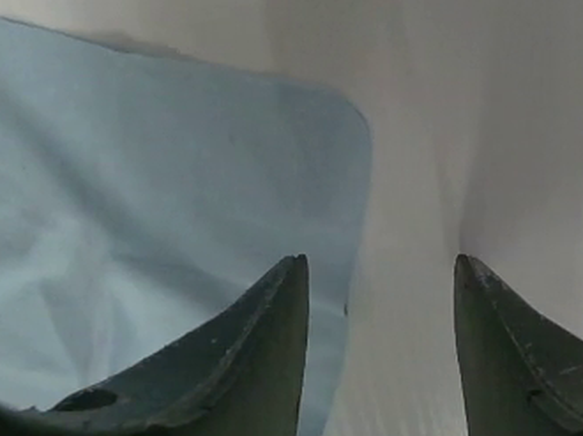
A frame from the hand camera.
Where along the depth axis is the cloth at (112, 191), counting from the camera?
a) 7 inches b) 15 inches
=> a
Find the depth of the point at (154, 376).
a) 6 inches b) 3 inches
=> b
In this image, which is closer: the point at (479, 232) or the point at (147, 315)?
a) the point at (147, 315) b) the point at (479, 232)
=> b
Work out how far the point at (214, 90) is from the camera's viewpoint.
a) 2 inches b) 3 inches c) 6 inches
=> c
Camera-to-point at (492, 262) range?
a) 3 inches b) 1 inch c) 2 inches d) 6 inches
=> d
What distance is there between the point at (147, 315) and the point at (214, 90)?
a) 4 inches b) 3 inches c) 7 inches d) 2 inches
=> b
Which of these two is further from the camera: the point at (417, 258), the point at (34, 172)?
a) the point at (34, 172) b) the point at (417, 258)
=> a
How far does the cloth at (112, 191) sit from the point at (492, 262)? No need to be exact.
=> 4 inches
